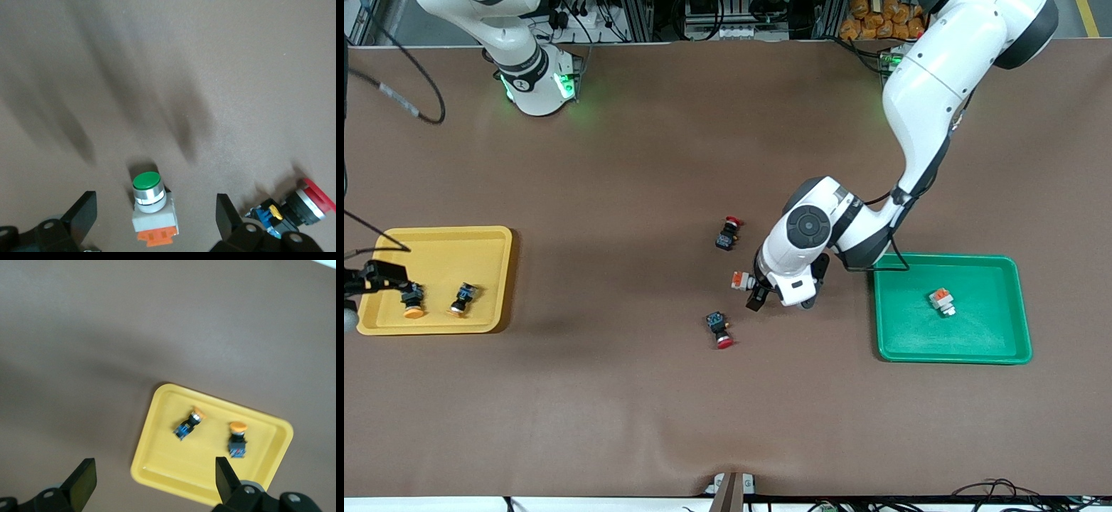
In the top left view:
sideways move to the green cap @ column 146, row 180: left: 1 centimetre
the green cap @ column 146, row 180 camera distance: 17 centimetres
